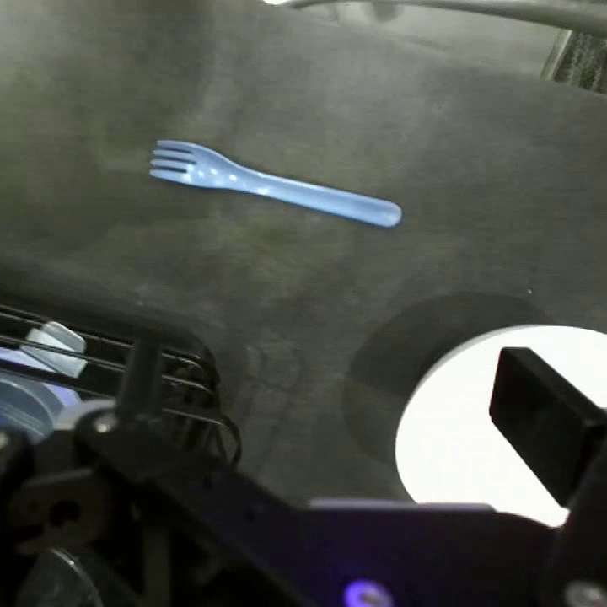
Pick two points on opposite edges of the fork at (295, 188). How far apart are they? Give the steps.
True size ≈ 17.4 cm
Edge pixels: (153, 155), (401, 213)
Apparent size = √((401 - 153)² + (213 - 155)²) = 255 px
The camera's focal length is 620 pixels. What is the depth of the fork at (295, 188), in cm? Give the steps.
Distance from the camera = focal length · true size / apparent size = 620 · 17.4 / 255 = 42.3 cm
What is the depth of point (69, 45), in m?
0.38
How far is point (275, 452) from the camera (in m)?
0.52
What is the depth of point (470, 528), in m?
0.09
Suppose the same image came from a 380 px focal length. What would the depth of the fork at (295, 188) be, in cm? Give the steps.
Distance from the camera = focal length · true size / apparent size = 380 · 17.4 / 255 = 25.9 cm
